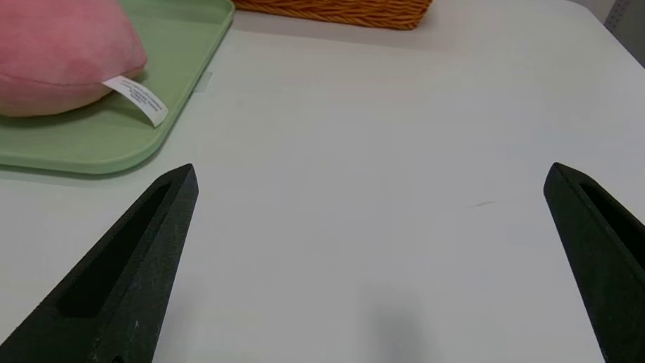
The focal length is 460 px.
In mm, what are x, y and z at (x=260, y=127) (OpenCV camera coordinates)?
(-41, -36, 308)

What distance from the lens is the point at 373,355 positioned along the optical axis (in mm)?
191

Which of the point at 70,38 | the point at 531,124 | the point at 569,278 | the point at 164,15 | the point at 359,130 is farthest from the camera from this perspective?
the point at 164,15

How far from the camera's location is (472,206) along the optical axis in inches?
10.47

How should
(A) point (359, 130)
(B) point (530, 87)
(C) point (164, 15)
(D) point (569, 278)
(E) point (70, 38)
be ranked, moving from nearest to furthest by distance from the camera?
(D) point (569, 278), (E) point (70, 38), (A) point (359, 130), (B) point (530, 87), (C) point (164, 15)

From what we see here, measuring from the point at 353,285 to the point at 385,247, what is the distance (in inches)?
1.23

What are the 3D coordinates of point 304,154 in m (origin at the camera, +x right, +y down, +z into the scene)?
(-0.011, -0.017, 0.291)

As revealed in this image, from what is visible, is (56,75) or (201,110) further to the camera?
(201,110)

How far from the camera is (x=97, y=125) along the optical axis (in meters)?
0.29

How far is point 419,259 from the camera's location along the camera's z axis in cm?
23.3

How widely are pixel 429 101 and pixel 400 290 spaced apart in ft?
0.60

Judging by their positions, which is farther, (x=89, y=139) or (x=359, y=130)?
(x=359, y=130)

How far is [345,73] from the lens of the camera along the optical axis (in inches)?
14.80

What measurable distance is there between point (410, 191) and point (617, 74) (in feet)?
0.95

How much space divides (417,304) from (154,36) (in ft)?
1.03

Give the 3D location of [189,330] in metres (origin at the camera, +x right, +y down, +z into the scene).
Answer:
(-0.057, 0.064, 0.194)

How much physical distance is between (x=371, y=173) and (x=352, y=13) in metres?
0.23

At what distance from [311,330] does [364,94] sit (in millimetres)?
206

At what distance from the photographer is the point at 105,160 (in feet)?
0.84

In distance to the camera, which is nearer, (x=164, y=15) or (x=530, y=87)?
(x=530, y=87)

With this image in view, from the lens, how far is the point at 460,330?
20.3 centimetres

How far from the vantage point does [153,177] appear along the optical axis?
26.2cm

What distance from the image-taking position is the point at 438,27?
46.6 centimetres
